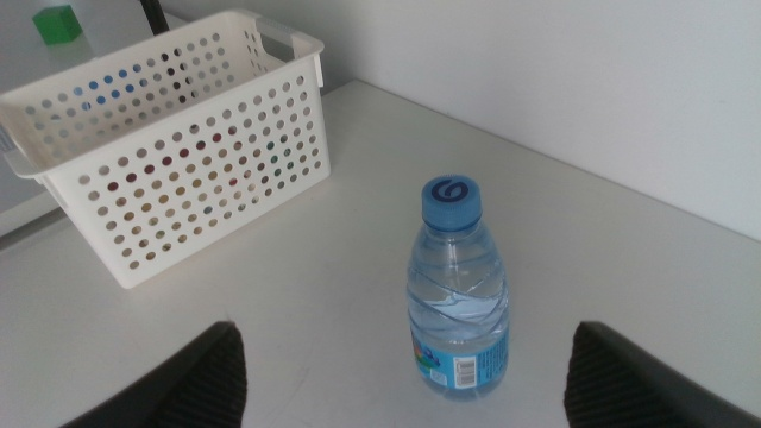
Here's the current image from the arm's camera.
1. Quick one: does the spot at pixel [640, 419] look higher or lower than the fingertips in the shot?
The spot at pixel [640, 419] is lower in the shot.
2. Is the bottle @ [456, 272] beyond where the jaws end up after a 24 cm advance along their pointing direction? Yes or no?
no
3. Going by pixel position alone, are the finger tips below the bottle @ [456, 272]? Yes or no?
Yes.
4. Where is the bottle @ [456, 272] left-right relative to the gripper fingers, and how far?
It comes to 3.2 cm right.
